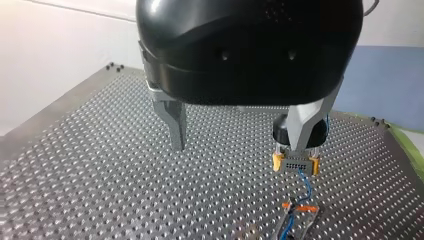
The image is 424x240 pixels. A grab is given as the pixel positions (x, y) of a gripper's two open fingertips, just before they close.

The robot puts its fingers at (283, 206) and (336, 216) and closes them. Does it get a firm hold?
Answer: No

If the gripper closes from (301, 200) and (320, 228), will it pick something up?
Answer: Yes

